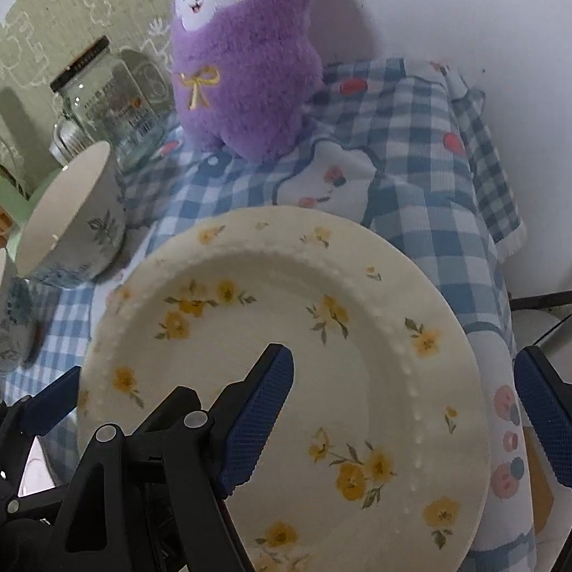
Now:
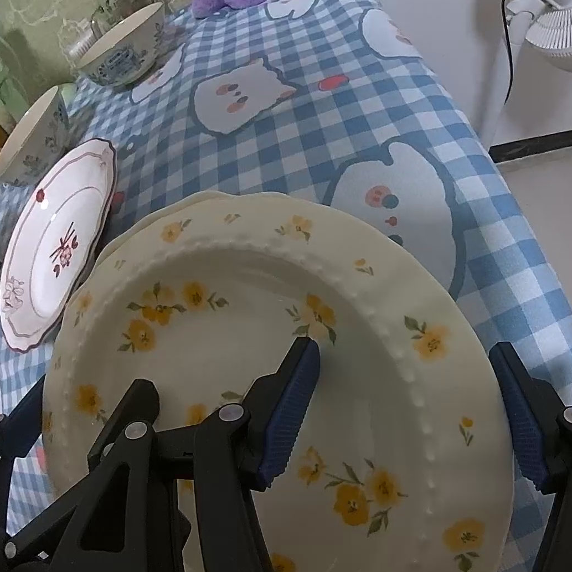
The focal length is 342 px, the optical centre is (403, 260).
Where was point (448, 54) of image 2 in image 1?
[568, 201]
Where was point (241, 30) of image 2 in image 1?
hidden
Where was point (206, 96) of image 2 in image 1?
hidden
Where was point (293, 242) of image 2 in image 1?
moved
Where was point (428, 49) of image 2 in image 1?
[544, 193]
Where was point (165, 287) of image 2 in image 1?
moved
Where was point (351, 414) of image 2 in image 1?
moved
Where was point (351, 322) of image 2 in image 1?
moved
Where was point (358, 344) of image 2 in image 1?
moved
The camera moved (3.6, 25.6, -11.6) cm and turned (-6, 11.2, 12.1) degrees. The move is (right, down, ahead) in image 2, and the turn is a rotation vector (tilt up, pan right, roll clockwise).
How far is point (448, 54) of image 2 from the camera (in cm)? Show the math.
Same point in image 1: (568, 201)
Lens distortion: too large to triangulate
Estimated depth ≈ 64.2 cm
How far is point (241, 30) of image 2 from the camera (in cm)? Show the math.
Same point in image 1: hidden, so can't triangulate
Estimated depth ≈ 28.0 cm
